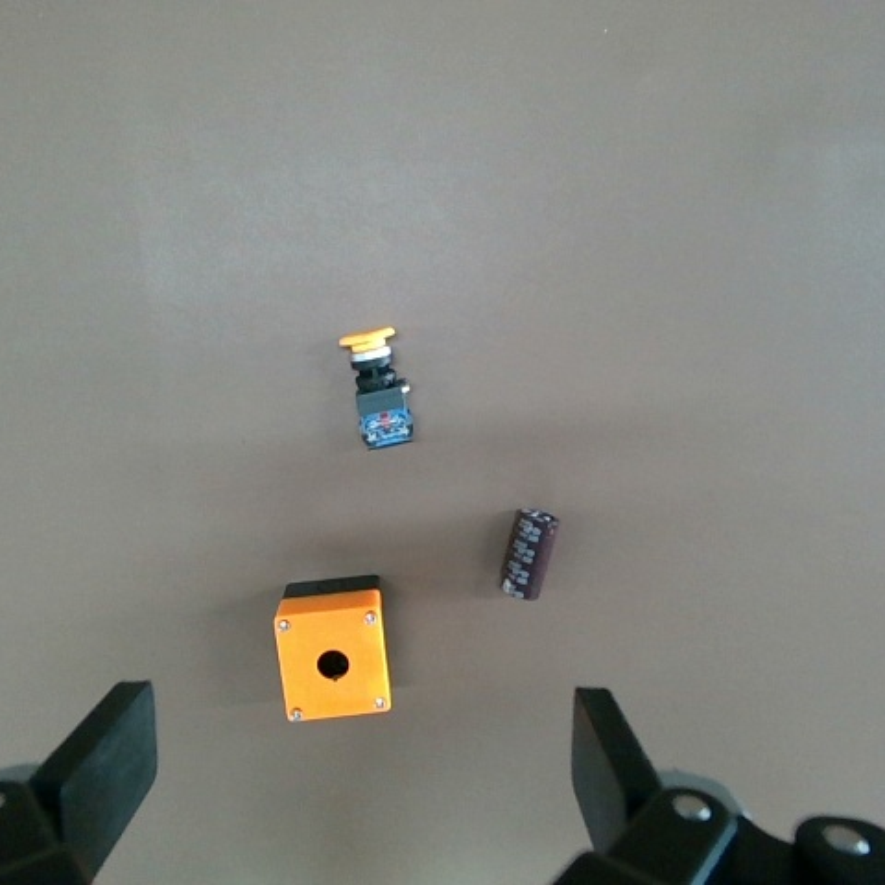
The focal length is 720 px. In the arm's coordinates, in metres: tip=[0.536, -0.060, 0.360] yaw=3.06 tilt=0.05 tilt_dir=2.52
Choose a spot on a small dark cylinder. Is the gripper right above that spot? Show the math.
Small dark cylinder: pixel (528, 554)
Where the gripper would land: (375, 456)
Offset right in the image ≈ 0.108 m
Offset up in the image ≈ -0.070 m
Image right, in the arm's axes = (cos(yaw), sin(yaw)) = (cos(3.06), sin(3.06)) = (-0.997, 0.082)
Image up, in the arm's axes = (-sin(yaw), cos(yaw)) = (-0.082, -0.997)
Move = offset right × image right + offset up × image up = 0.108 × (-0.997, 0.082) + (-0.070) × (-0.082, -0.997) = (-0.102, 0.079) m
Goal = tip + move = (0.536, -0.060) + (-0.102, 0.079) = (0.434, 0.019) m
Length of the move = √((-0.102)² + 0.079²) = 0.129 m
Lined up (within 0.02 m)? 0.129 ≥ 0.02, so no
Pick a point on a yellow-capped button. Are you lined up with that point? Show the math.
Yellow-capped button: pixel (377, 388)
Where the gripper would land: (375, 456)
Offset right in the image ≈ 0.002 m
Offset up in the image ≈ 0.051 m
Image right, in the arm's axes = (cos(yaw), sin(yaw)) = (cos(3.06), sin(3.06)) = (-0.997, 0.082)
Image up, in the arm's axes = (-sin(yaw), cos(yaw)) = (-0.082, -0.997)
Move = offset right × image right + offset up × image up = 0.002 × (-0.997, 0.082) + 0.051 × (-0.082, -0.997) = (-0.006, -0.051) m
Goal = tip + move = (0.536, -0.060) + (-0.006, -0.051) = (0.530, -0.111) m
Length of the move = √((-0.006)² + (-0.051)²) = 0.051 m
Lined up (within 0.02 m)? 0.051 ≥ 0.02, so no
